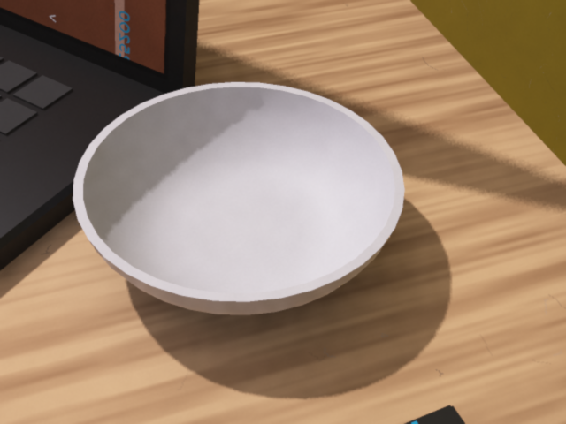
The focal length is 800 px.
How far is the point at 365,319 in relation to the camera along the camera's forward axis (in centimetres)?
25.1

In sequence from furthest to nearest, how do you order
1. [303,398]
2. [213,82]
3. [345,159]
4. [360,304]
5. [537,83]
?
[213,82] > [537,83] > [345,159] > [360,304] > [303,398]

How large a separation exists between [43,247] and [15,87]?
79 mm

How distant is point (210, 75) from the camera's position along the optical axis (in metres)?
0.346

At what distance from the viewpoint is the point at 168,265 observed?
25.9 cm

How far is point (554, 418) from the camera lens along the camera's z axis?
0.743ft

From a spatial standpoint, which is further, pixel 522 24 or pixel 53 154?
pixel 522 24

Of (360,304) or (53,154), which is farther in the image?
(53,154)

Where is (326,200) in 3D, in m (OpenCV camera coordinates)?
(0.015, -0.004, 0.281)

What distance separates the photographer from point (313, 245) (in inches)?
10.55

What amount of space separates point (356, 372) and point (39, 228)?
0.379ft

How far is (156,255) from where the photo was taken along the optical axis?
26.1 cm

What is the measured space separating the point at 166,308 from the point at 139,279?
32mm

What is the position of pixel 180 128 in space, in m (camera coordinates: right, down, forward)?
(-0.037, -0.030, 0.290)

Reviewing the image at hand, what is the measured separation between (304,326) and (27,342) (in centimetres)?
8.4

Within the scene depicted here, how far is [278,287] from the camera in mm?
253

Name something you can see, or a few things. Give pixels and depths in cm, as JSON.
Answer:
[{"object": "bowl", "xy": [239, 196], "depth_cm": 28.4}]

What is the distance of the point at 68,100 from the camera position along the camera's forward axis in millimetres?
310
